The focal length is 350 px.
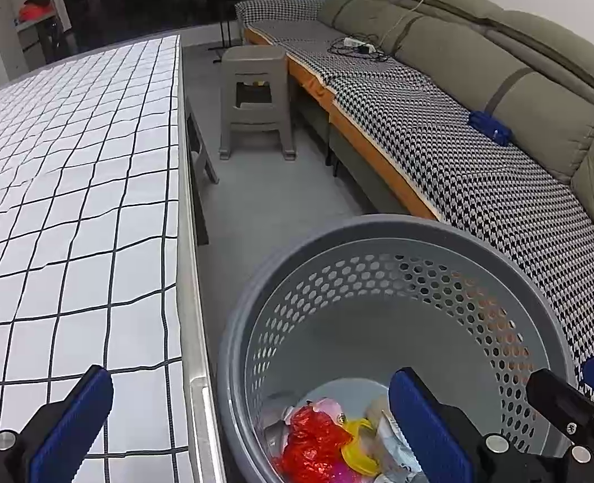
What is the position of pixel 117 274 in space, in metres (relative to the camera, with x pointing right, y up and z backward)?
(-0.117, -0.020, -0.205)

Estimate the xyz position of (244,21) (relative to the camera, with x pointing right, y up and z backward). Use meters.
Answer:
(-0.337, 1.699, -2.248)

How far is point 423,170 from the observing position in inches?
33.32

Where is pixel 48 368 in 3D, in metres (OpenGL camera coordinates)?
(-0.143, -0.072, -0.153)

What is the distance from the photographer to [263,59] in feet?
4.420

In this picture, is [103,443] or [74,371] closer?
[103,443]

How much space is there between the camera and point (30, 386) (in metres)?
0.143

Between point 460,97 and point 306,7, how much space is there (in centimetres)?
173.2

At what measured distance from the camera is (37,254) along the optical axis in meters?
0.215

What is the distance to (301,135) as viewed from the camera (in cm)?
178.4

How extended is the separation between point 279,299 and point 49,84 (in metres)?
0.715

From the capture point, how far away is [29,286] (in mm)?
193

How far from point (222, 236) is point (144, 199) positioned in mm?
1007

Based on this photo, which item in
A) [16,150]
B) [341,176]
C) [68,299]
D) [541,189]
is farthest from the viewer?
[341,176]

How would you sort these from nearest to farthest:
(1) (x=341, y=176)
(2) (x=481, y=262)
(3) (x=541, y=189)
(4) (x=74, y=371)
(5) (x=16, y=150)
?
(4) (x=74, y=371)
(2) (x=481, y=262)
(5) (x=16, y=150)
(3) (x=541, y=189)
(1) (x=341, y=176)

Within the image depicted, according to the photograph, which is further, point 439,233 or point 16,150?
point 16,150

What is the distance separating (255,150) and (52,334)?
1603mm

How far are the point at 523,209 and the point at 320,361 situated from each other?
0.707m

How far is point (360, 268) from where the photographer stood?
1.026 ft

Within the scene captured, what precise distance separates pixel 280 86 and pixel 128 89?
1100mm

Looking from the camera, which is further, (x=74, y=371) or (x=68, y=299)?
(x=68, y=299)

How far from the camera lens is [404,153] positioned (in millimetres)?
905

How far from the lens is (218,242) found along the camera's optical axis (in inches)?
48.58
